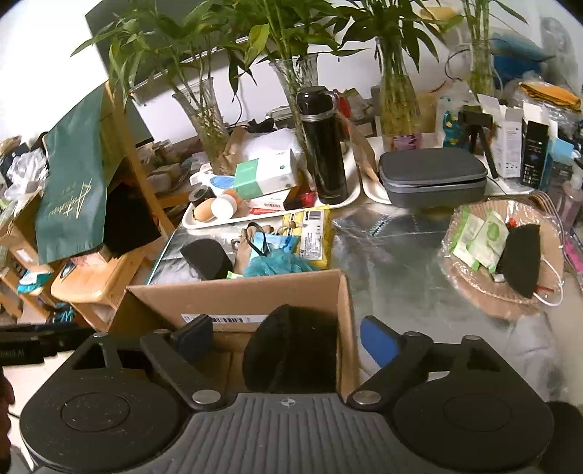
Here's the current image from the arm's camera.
Kindly provide the distance between the black flask at pixel (322, 146) and the open cardboard box at pixel (237, 291).

Roughly 33.0 cm

Say the depth of the white tray at pixel (203, 222).

Roughly 63.3 cm

What's nearer the camera in this picture, the open cardboard box at pixel (237, 291) or the grey case at pixel (433, 175)?

The open cardboard box

Depth of point (129, 288) from the viewer?

Roughly 29.0 cm

How far is the yellow sponge pack at pixel (309, 237) to point (375, 215)?

Roughly 14.9 cm

